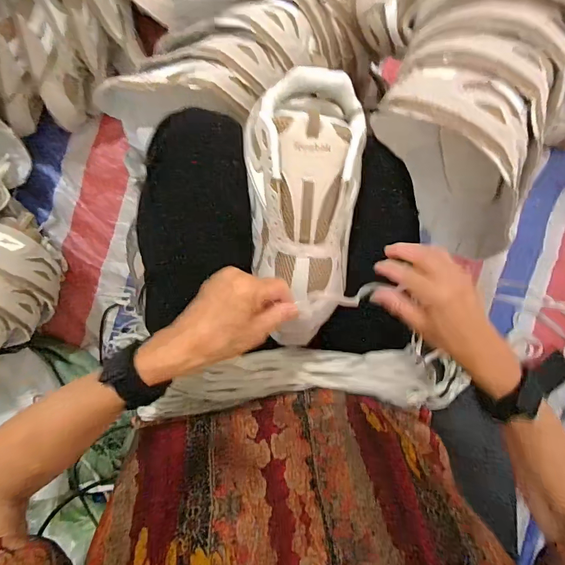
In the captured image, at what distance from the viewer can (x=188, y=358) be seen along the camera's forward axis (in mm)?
301

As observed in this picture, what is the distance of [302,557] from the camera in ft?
0.715

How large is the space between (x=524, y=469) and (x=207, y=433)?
0.953ft

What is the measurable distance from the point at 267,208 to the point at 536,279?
0.662 meters

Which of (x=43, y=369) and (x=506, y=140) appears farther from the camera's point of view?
(x=43, y=369)

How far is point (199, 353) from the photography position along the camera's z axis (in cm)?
30.3

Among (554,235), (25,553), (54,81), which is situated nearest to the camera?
(25,553)

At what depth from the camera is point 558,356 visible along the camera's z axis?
78.5 centimetres

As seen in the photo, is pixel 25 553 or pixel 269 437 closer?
pixel 25 553

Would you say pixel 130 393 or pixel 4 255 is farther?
pixel 4 255

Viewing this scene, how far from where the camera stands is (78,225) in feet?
2.319

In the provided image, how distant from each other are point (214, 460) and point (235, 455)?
0.018 metres

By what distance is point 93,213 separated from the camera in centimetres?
71.4

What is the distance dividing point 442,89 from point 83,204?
62.8cm

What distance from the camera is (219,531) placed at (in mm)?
239

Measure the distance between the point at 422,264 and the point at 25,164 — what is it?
66.2 cm

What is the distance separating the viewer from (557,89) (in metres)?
0.371

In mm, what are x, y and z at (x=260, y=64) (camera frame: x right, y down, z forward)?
(-26, -262, 463)

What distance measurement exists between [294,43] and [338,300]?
12.23 inches

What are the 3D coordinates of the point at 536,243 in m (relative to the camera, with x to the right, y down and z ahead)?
(0.508, -0.077, 0.772)

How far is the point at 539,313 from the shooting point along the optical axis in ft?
2.588

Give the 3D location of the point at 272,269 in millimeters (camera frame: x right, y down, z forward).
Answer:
(-11, -13, 410)

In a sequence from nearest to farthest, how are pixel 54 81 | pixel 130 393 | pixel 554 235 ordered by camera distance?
1. pixel 130 393
2. pixel 54 81
3. pixel 554 235
